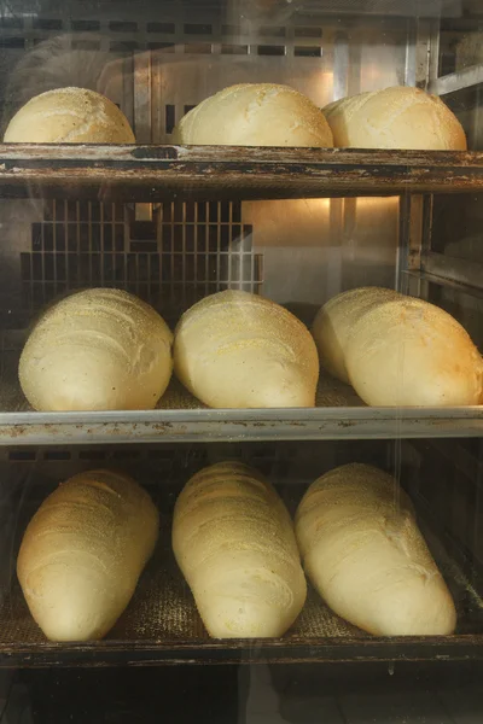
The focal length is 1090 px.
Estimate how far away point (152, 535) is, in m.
1.175
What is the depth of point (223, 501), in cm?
112.6
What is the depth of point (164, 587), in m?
1.133
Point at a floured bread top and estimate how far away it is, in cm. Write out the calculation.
Position in the image: (255, 118)
Edge pixels: (180, 121), (324, 118)
Span in pixels = sqrt((324 - 180)^2 + (121 - 118)^2) = 144 px
True span: about 13.7 cm
Distance from the camera = focal length * true span / span in pixels = 1090 * 13.7 / 144 = 103.7 cm
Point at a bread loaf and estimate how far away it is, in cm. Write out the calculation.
Position in the image: (238, 553)
Edge pixels: (211, 466), (265, 636)
Span in pixels = sqrt((265 - 211)^2 + (636 - 466)^2) = 178 px
True span: about 17.7 cm
Distance from the camera = focal length * true span / span in pixels = 1090 * 17.7 / 178 = 108.4 cm
